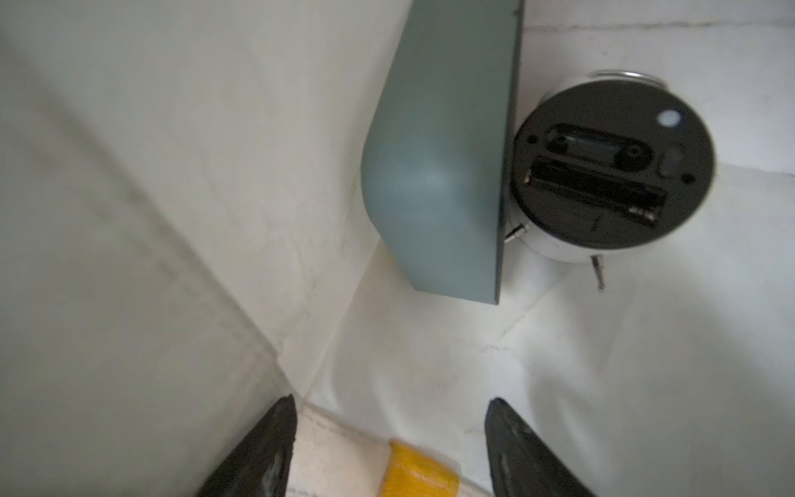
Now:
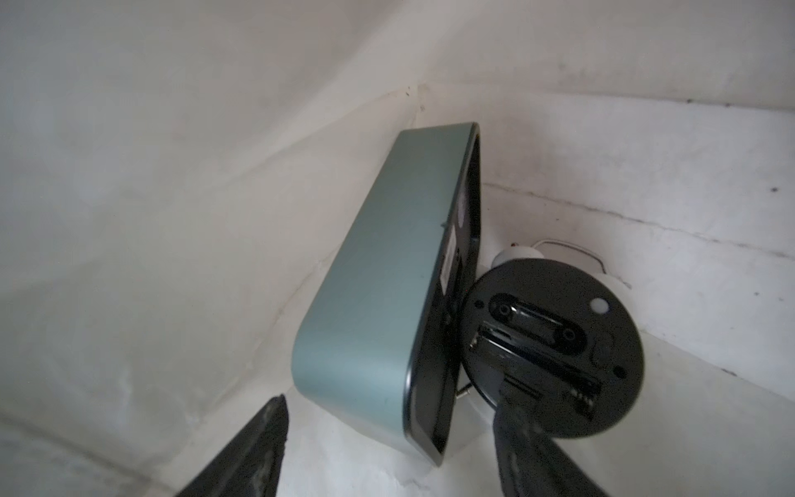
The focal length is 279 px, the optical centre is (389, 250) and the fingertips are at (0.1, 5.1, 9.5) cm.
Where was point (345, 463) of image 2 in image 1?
[420, 332]
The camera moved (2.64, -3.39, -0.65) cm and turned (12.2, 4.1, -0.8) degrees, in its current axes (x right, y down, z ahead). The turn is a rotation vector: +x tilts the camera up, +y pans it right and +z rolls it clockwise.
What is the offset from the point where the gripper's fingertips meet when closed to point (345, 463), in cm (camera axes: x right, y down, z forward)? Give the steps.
Match in image 1: (420, 332)
Lens distortion: small, but non-square pixels can throw off triangulation
Depth ≈ 16.0 cm
Right of the camera ≈ -2.5 cm
Down from the camera ≈ 11.4 cm
Offset = (right, down, depth) − fingertips = (-2.5, 11.4, 16.0) − (0.1, 5.1, 9.5) = (-2.6, 6.3, 6.5) cm
Between the fingers? no
